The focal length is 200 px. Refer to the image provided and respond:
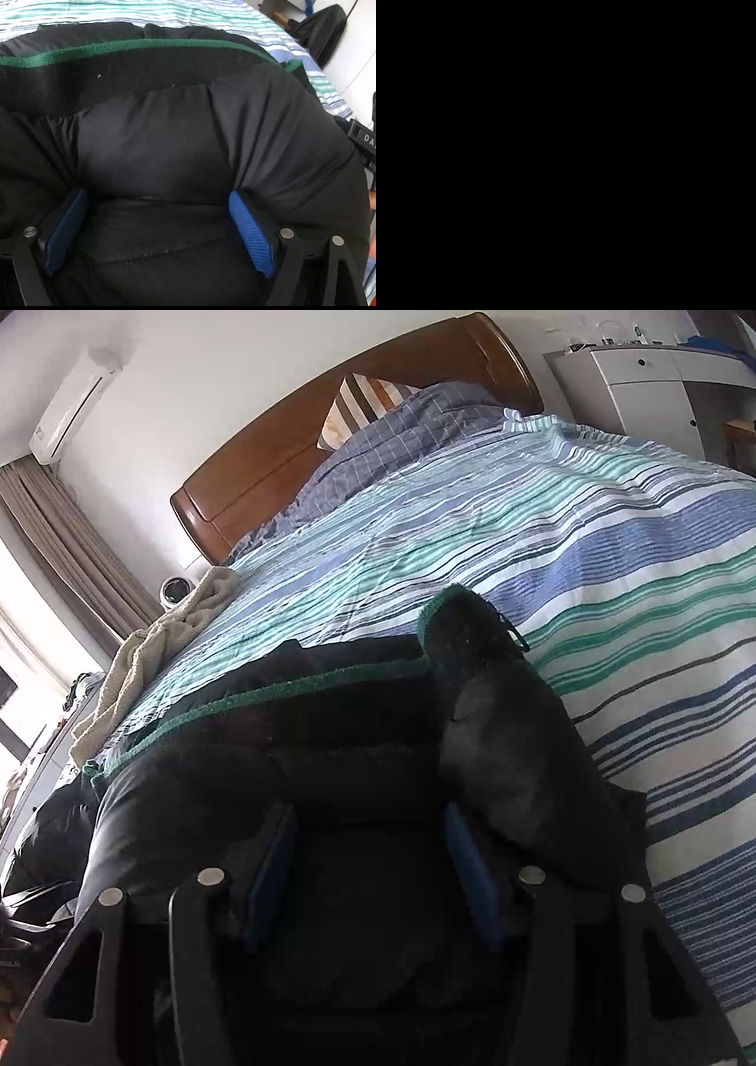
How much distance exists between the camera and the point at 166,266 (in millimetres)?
79

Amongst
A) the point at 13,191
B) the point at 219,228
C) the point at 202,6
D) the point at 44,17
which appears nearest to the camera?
the point at 13,191

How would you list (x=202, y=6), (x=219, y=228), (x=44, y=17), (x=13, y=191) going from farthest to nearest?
(x=202, y=6) > (x=44, y=17) > (x=219, y=228) > (x=13, y=191)

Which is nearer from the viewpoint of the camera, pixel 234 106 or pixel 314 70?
pixel 234 106

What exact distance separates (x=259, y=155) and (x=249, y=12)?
58.5cm

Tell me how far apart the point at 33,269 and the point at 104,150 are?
6.6 centimetres

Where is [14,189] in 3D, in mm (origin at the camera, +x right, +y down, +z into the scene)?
(-81, 20, 66)

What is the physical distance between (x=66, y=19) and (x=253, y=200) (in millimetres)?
336

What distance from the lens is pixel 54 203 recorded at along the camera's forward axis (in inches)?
3.31

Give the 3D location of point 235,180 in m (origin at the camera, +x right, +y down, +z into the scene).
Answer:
(0.027, 0.015, 0.108)

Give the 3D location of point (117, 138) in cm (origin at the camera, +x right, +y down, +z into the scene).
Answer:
(-3.4, -0.7, 9.2)

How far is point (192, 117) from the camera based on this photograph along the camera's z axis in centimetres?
9.9

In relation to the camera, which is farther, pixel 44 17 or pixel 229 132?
pixel 44 17

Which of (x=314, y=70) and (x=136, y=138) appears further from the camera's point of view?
(x=314, y=70)

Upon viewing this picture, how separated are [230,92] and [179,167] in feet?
0.163

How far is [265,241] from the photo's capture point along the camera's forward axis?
0.070 metres

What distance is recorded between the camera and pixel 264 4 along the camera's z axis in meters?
1.327

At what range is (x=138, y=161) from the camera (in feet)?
0.308

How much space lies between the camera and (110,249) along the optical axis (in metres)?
0.079

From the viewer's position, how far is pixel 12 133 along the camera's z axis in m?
0.069

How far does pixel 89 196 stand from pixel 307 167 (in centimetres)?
12.3

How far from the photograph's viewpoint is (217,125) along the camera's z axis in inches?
3.99
